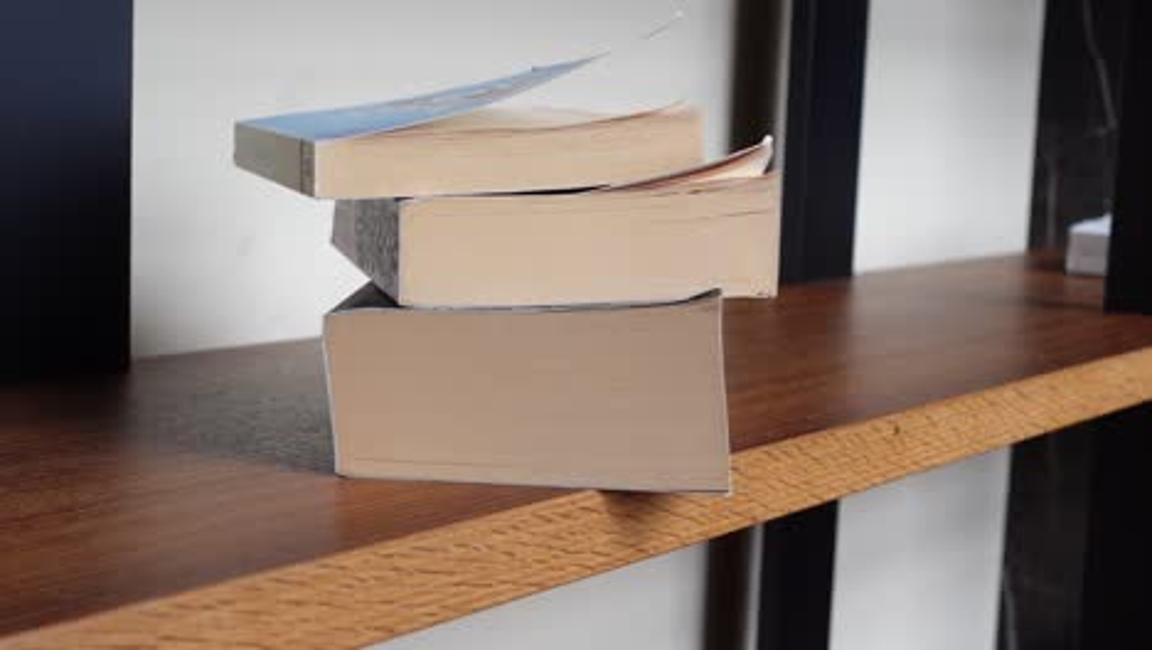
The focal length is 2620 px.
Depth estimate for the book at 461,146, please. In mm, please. 812 millimetres
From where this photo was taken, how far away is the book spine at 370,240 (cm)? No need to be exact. 85 centimetres
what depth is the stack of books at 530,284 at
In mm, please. 824 millimetres
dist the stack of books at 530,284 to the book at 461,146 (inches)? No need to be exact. 2 inches
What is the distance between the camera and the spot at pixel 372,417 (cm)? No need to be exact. 83 centimetres
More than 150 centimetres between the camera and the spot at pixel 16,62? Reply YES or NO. NO
